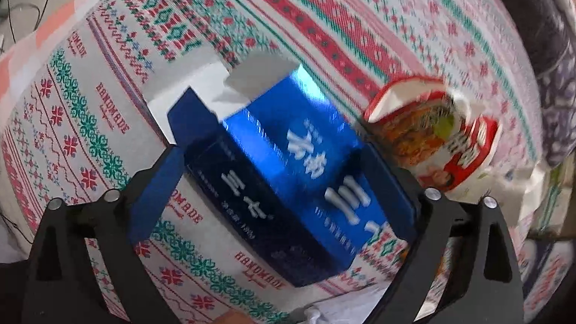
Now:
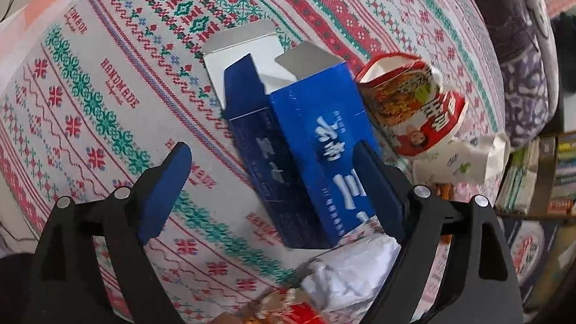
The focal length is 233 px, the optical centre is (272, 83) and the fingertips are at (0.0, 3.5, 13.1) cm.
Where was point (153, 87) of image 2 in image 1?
[142, 113]
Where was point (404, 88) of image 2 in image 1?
[420, 124]
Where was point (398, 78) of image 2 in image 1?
[411, 115]
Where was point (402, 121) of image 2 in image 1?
[421, 161]
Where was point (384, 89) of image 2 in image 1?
[396, 128]
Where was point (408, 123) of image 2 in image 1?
[429, 162]
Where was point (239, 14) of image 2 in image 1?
[233, 37]
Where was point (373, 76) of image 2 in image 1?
[385, 111]
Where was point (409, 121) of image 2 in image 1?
[429, 160]
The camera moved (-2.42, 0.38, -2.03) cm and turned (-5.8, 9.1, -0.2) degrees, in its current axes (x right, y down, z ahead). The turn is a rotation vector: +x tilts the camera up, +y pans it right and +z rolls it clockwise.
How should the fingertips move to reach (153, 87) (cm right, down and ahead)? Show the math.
Same point in image 1: (142, 113)
Lens distortion: too large to triangulate
Estimated depth ~ 13.6 cm
Right of the camera ~ -7.6 cm
Down from the camera ~ 0.2 cm
From the fingertips = (right, down, depth) - fingertips = (-7.6, 0.2, 13.6) - (0.0, 3.5, 13.1) = (-7.6, -3.3, 0.5) cm
Is that point where the fingertips would close? no
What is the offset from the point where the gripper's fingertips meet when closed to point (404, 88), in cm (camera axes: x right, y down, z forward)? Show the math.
Same point in image 1: (420, 124)
Lens distortion: too large to triangulate
Estimated depth ~ 13.8 cm
Right of the camera ~ 8.8 cm
Down from the camera ~ 0.3 cm
From the fingertips = (right, down, depth) - fingertips = (8.8, 0.3, 13.8) - (0.0, 3.5, 13.1) = (8.8, -3.2, 0.7) cm
Is that point where the fingertips would close? no
